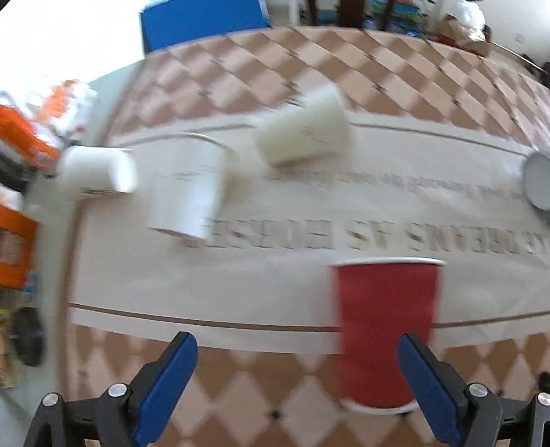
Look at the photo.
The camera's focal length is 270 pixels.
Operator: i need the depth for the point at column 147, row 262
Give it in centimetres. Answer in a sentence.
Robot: The distance from the camera to the point at column 147, row 262 is 27.7 centimeters.
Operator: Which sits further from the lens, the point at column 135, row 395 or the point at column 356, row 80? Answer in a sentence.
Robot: Comparing the point at column 356, row 80 with the point at column 135, row 395, the object at greater depth is the point at column 356, row 80.
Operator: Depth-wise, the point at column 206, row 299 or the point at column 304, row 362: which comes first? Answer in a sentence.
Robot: Comparing how far the point at column 206, row 299 and the point at column 304, row 362 are from the camera, the nearer is the point at column 304, row 362.
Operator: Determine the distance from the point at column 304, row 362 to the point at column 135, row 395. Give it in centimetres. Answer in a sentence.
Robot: Measured point to point, the point at column 304, row 362 and the point at column 135, row 395 are 18.8 centimeters apart.
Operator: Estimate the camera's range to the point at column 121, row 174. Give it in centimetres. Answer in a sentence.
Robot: The range from the camera to the point at column 121, row 174 is 28.5 centimeters.
